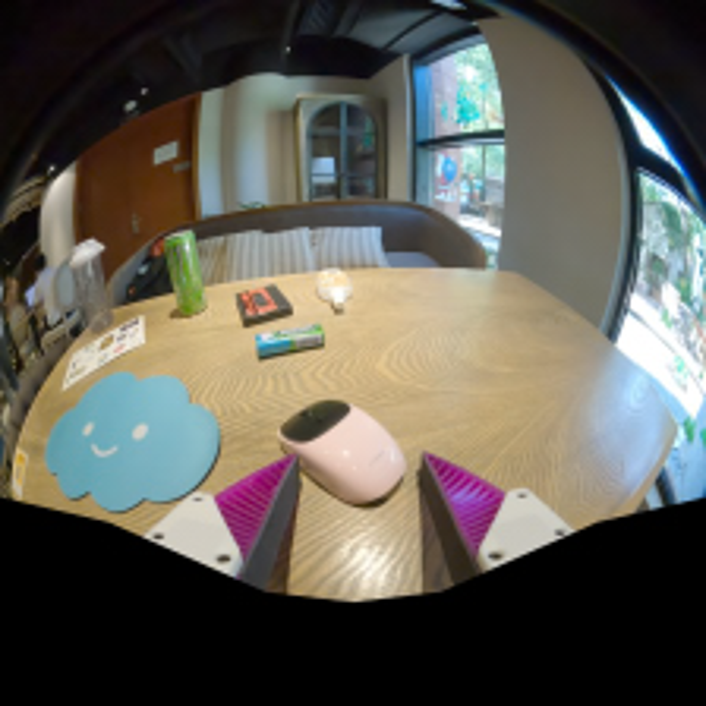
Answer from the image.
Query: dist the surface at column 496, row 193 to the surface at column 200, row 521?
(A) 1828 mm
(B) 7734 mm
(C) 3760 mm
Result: A
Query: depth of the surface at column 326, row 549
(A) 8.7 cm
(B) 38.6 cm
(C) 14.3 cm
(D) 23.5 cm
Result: C
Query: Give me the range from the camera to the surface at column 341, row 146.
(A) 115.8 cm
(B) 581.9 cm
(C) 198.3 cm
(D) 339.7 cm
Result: C
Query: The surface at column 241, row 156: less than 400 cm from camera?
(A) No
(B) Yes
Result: B
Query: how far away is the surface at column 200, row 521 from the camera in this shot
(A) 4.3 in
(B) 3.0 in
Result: B
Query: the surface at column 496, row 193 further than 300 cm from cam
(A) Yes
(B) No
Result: B
